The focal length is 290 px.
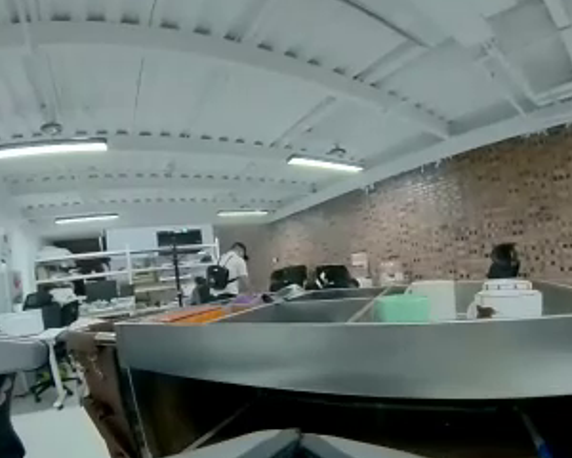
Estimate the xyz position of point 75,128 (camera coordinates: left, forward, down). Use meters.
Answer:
(2.281, 2.823, -1.183)

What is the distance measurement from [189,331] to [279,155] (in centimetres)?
401.2

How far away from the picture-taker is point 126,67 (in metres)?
2.18

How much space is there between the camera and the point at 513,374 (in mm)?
197

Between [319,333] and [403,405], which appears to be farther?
[403,405]

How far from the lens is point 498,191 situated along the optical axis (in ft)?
9.86

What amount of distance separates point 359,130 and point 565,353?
3.96m

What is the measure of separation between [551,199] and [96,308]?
6.90 metres

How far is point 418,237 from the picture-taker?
394.6 cm

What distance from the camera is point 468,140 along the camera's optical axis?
128.70 inches

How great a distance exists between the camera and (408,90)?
286.6 centimetres

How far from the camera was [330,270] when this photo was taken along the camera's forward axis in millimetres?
2612

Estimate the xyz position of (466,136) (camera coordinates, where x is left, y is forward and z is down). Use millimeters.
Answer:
(-2224, 3296, -1250)

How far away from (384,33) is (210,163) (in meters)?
3.09

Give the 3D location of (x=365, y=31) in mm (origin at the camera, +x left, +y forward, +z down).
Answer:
(-585, 2086, -1565)

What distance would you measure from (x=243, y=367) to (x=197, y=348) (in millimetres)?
78

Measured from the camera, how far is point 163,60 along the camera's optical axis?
219.8 cm

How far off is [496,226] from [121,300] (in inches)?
242.80

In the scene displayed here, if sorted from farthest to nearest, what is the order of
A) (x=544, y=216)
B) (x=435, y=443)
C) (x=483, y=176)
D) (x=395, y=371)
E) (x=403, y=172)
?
(x=403, y=172) > (x=483, y=176) > (x=544, y=216) > (x=435, y=443) > (x=395, y=371)

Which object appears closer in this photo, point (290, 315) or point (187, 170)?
point (290, 315)

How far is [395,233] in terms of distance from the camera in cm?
430.3

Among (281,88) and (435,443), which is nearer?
(435,443)

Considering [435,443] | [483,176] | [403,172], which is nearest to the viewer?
[435,443]
